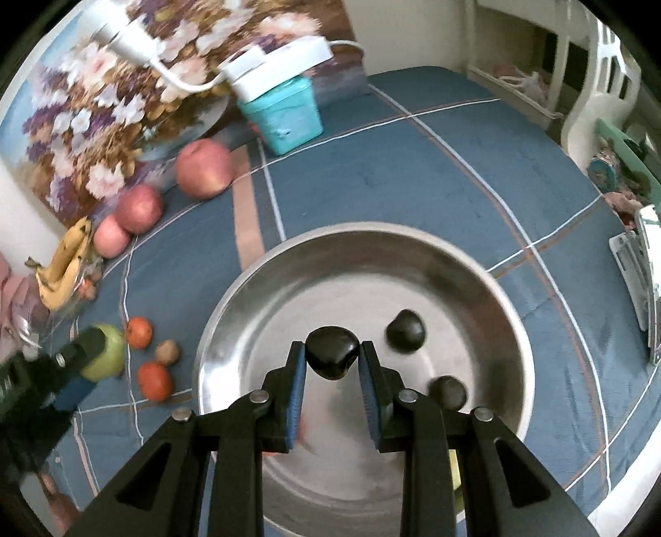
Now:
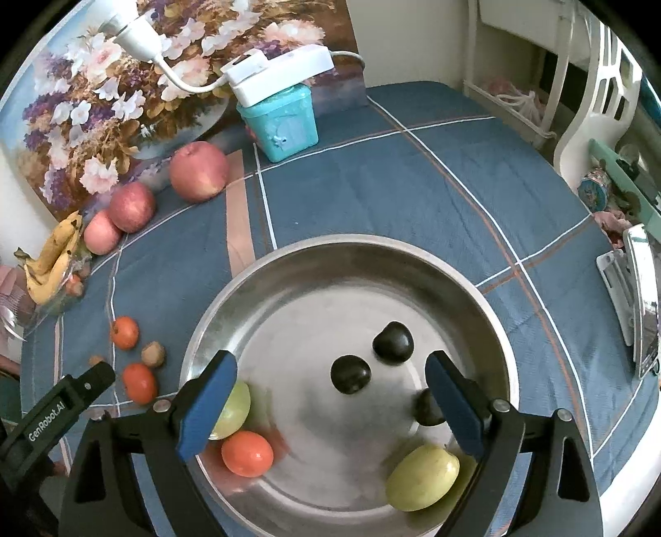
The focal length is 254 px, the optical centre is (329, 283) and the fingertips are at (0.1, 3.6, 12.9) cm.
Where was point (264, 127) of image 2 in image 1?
[266, 121]
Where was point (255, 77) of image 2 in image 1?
[253, 71]
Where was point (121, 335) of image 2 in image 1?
[135, 335]
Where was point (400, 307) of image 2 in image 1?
[411, 294]
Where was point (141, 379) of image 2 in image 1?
[156, 377]
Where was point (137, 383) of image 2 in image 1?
[152, 381]
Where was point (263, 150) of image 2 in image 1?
[267, 143]
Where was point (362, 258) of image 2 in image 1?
[373, 246]
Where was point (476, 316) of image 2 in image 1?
[488, 302]
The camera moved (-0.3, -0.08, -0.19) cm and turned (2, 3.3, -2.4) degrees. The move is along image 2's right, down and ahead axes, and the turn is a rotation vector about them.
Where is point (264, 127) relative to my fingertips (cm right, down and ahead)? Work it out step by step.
In image 1: (266, 121)
Lens distortion: too large to triangulate
Depth by eye ≈ 23.5 cm
Right of the camera ≈ -7.2 cm
Down from the camera ≈ -17.2 cm
From the fingertips = (right, down, depth) − fingertips = (-7.2, -17.2, 23.5) − (0.1, 3.6, 12.9) = (-7.3, -20.8, 10.6) cm
If I closed now, would that point be between the fingertips? no
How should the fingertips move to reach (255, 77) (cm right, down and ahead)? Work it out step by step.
In image 1: (253, 71)
Lens distortion: too large to triangulate
Depth by eye ≈ 18.7 cm
Right of the camera ≈ -7.5 cm
Down from the camera ≈ -21.1 cm
From the fingertips = (right, down, depth) − fingertips = (-7.5, -21.1, 18.7) − (0.1, 3.6, 12.9) = (-7.6, -24.7, 5.8) cm
If I closed now, would that point be between the fingertips? no
